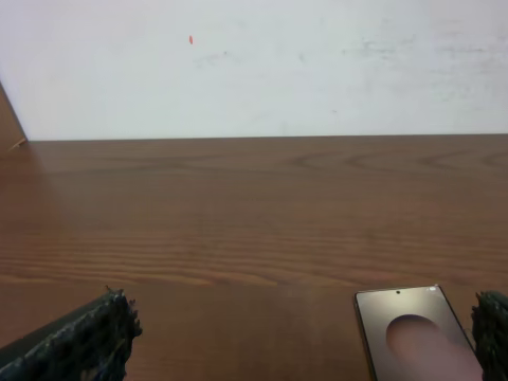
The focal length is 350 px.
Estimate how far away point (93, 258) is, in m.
0.363
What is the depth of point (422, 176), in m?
0.481
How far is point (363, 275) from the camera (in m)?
0.329
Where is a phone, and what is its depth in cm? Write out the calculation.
Position in the image: (411, 338)
Opposite edges: (364, 340), (464, 332)
Size in the image = √((464 − 364)² + (340 − 332)²) = 100 px
Real size ≈ 8.0 cm
Depth = focal length × real size ÷ size in the image = 350 × 8.0 ÷ 100 = 28.0 cm
